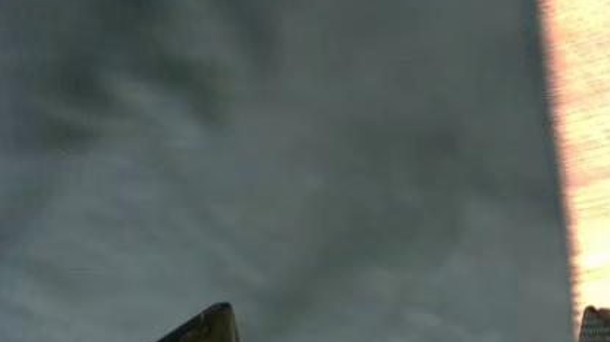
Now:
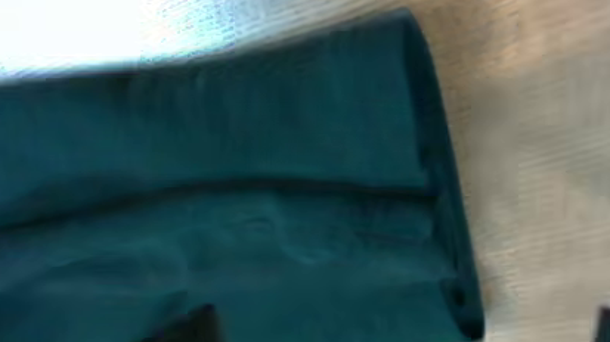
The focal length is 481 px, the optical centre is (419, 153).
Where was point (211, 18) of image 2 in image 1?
out of view
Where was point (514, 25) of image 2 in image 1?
out of view
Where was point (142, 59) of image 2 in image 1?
out of view
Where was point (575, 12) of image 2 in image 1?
out of view
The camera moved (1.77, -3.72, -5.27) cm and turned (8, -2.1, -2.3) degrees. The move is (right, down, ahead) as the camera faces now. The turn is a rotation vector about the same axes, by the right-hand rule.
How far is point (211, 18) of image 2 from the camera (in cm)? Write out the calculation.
In image 1: out of view, so can't triangulate
Depth by eye ≈ 16.1 cm
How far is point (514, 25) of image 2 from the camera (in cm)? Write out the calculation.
In image 1: out of view, so can't triangulate
Depth by eye ≈ 14.9 cm
